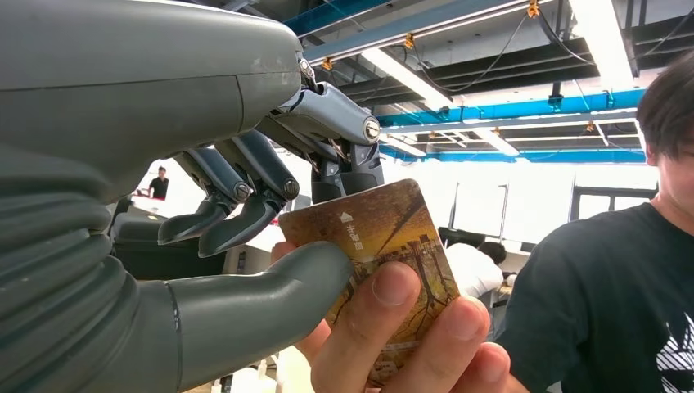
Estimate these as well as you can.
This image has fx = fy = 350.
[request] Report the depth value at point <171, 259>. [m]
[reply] 0.692 m
